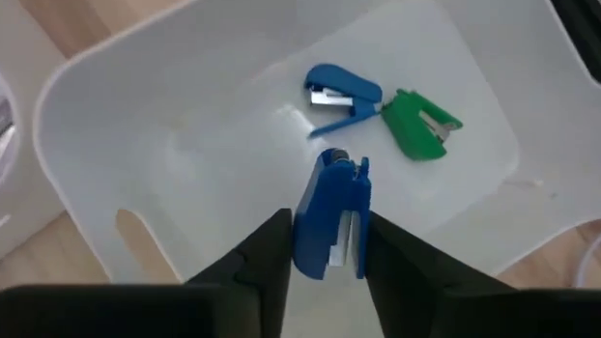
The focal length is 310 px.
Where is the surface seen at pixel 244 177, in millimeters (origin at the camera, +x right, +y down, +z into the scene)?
(-30, 4, 169)

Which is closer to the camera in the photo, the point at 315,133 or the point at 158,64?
the point at 158,64

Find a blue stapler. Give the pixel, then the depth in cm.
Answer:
(332, 211), 9.3 cm

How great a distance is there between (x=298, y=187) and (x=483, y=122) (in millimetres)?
111

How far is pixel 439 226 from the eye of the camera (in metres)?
0.18

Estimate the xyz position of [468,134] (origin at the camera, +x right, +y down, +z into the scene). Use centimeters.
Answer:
(9.5, -1.9, 17.8)

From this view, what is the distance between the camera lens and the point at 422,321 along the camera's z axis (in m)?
0.06

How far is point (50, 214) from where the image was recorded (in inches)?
6.44

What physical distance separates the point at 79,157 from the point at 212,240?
0.09 meters

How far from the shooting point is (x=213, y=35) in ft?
0.37

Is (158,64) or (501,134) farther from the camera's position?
(501,134)

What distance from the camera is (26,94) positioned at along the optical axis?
0.16 meters

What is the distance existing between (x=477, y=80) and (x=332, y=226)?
13.9 centimetres

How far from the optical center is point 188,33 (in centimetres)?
10.3

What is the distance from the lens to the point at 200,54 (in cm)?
12.2

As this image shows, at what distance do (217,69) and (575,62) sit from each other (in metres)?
0.15

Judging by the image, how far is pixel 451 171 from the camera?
17.8 cm

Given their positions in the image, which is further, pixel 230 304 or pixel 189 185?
pixel 189 185
